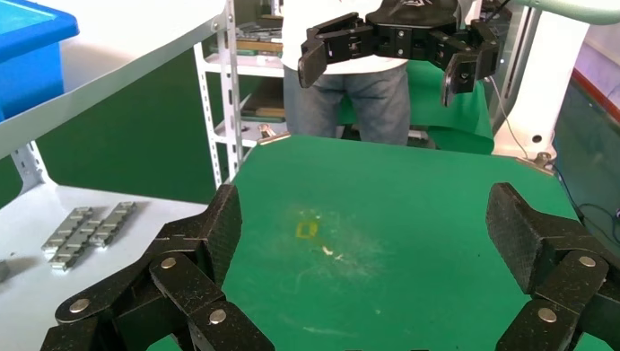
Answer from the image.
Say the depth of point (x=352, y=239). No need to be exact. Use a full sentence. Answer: The distance between the camera and point (x=352, y=239) comes out to 556 mm.
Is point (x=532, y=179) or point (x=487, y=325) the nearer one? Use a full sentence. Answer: In the depth comparison of point (x=532, y=179) and point (x=487, y=325), the closer one is point (x=487, y=325).
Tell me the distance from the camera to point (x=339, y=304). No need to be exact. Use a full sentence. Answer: From where the picture was taken, point (x=339, y=304) is about 467 mm away.
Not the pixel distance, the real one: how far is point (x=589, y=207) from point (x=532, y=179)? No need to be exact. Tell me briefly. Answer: The distance from point (x=589, y=207) to point (x=532, y=179) is 1559 mm.
